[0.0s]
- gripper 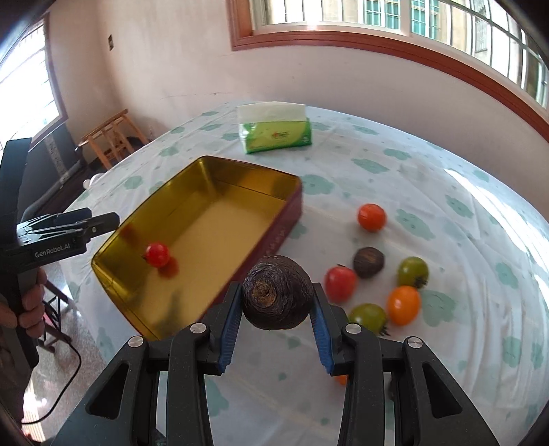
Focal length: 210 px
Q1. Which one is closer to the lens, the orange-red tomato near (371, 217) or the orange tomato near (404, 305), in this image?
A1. orange tomato

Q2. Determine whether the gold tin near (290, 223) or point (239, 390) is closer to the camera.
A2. point (239, 390)

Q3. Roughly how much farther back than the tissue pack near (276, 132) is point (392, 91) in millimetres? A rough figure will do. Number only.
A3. 193

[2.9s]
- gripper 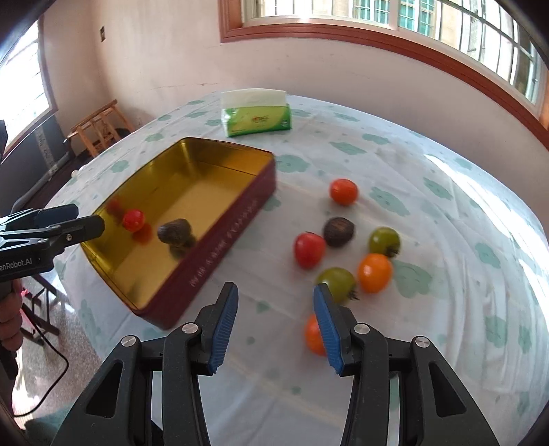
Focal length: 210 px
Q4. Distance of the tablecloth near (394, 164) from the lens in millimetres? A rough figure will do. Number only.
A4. 336

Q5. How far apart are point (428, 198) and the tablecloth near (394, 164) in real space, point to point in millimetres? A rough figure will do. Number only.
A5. 93

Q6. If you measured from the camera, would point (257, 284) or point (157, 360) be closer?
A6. point (157, 360)

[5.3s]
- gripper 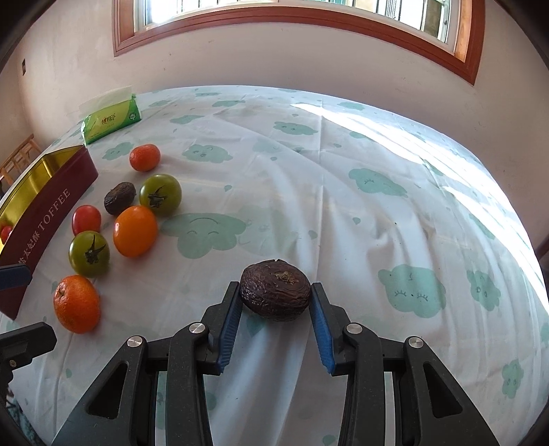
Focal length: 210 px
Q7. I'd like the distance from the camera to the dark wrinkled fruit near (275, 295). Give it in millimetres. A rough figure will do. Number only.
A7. 101

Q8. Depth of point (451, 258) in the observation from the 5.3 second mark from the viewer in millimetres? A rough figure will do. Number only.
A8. 151

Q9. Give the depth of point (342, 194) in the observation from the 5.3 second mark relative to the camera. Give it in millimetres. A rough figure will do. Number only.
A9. 194

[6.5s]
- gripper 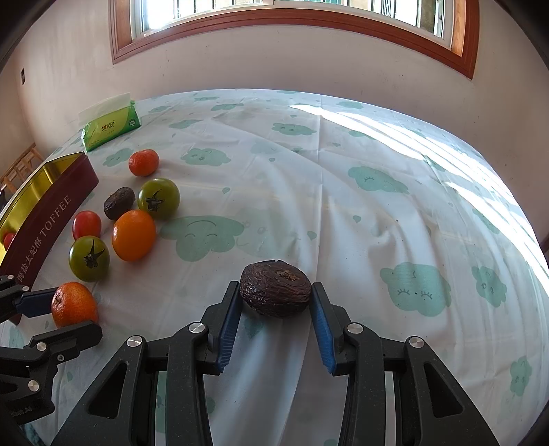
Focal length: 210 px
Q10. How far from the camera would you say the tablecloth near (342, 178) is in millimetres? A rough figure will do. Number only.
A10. 207

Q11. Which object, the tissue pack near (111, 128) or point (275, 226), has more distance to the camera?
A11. tissue pack near (111, 128)

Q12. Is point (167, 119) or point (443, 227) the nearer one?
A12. point (443, 227)

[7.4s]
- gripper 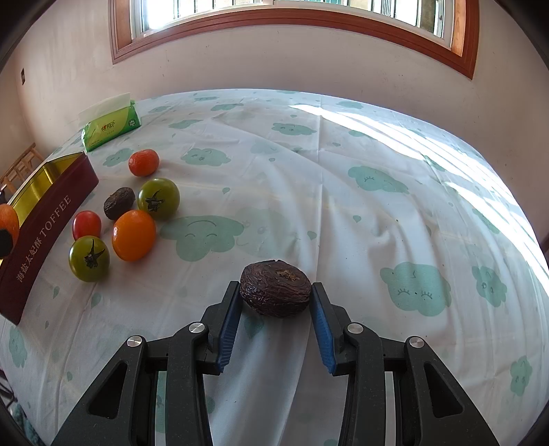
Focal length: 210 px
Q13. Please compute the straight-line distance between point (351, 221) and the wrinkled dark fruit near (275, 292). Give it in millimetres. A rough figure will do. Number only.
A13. 97

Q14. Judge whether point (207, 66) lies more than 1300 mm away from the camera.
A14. no

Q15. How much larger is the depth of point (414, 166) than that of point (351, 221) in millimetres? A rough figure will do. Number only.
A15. 76

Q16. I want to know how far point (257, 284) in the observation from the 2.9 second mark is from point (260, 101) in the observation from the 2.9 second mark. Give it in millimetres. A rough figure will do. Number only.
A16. 344

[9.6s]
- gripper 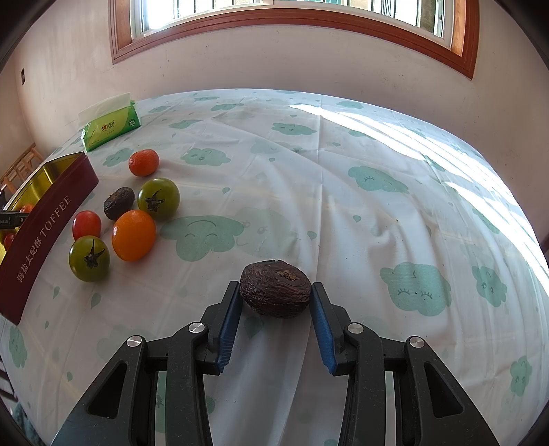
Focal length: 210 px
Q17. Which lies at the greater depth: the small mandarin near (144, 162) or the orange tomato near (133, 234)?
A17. small mandarin

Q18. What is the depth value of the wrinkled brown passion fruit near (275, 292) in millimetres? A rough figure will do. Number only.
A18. 102

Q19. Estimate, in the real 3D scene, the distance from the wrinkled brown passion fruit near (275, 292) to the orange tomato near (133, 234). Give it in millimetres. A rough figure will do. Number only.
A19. 104

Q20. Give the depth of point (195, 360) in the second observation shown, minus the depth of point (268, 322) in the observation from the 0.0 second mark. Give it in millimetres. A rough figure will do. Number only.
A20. -40

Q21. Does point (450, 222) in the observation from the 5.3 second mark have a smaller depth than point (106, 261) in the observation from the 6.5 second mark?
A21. no

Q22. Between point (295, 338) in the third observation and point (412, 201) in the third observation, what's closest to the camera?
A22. point (295, 338) in the third observation

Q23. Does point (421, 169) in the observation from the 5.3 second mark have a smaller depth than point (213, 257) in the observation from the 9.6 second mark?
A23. no

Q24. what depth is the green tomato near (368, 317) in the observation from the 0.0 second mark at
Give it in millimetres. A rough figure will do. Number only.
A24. 149

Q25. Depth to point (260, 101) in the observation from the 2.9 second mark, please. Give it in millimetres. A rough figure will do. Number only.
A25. 370

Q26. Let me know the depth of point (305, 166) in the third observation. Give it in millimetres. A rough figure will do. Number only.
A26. 222

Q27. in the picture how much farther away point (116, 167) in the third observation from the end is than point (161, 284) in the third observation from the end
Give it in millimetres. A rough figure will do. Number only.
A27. 110

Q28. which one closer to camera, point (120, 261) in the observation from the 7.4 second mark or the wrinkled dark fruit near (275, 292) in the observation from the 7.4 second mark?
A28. wrinkled dark fruit near (275, 292) in the observation from the 7.4 second mark

